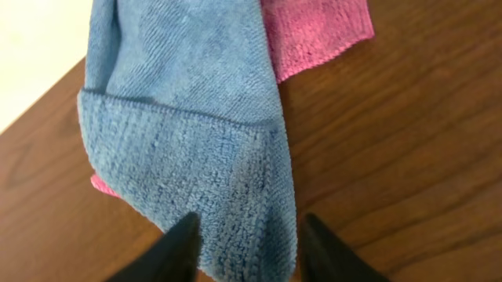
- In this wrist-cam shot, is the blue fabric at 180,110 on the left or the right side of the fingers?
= left
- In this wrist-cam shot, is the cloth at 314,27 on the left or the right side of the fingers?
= right
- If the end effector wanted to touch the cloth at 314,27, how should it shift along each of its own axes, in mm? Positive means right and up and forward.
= [38, 69, 88]
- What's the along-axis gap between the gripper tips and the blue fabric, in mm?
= 64
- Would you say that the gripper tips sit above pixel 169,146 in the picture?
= no
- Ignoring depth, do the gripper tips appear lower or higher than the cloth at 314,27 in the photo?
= lower
